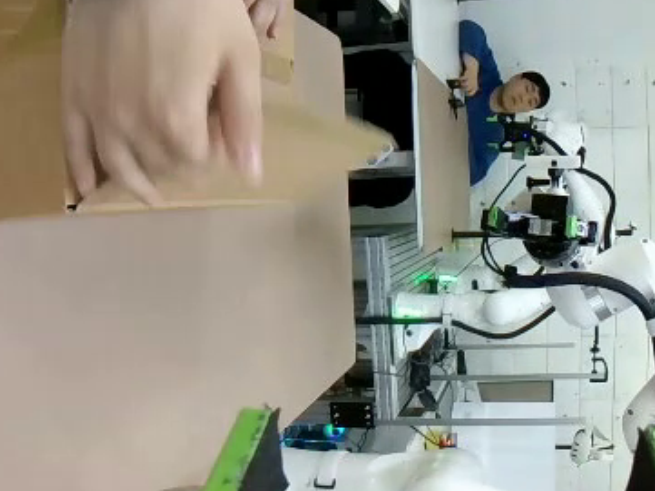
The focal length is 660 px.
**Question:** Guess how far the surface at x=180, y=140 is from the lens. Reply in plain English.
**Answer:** From the lens, the surface at x=180, y=140 is about 0.31 m away.

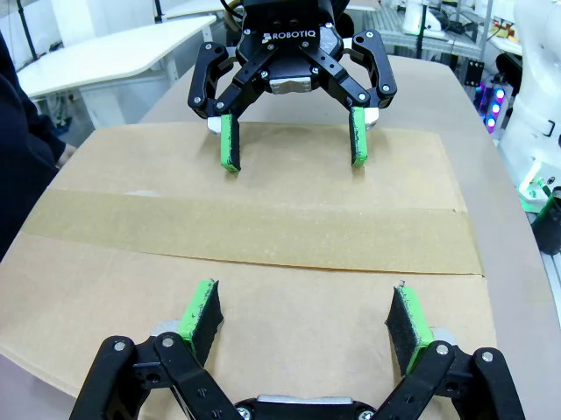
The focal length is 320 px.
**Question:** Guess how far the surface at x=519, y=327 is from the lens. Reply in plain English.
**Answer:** From the lens, the surface at x=519, y=327 is about 0.23 m away.

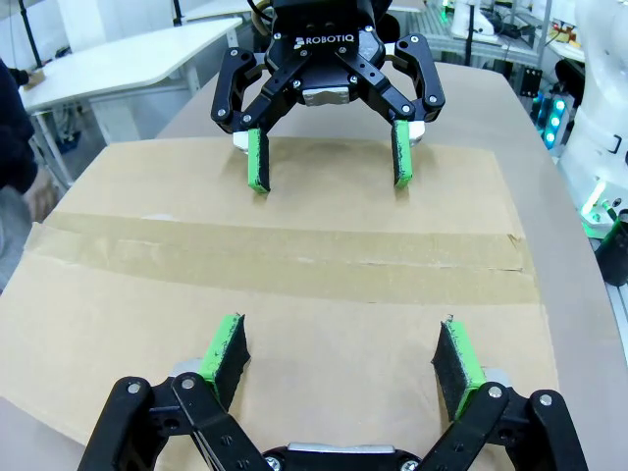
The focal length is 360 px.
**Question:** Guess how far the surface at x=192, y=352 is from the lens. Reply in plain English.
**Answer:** From the lens, the surface at x=192, y=352 is about 0.16 m away.

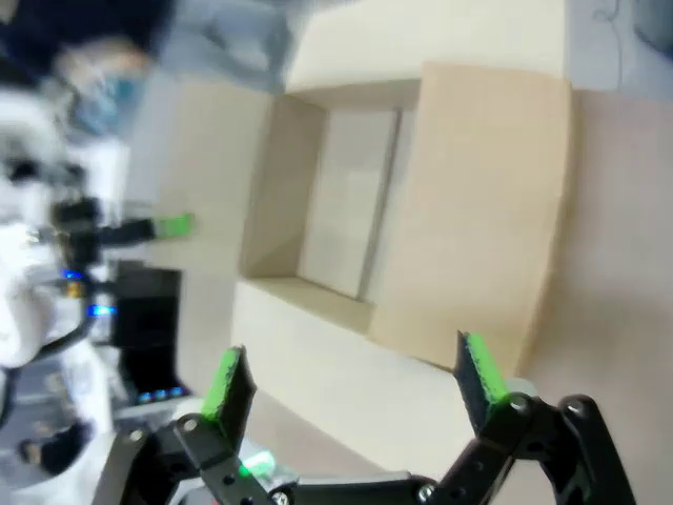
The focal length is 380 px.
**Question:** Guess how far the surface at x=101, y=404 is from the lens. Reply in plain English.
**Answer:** From the lens, the surface at x=101, y=404 is about 1.50 m away.

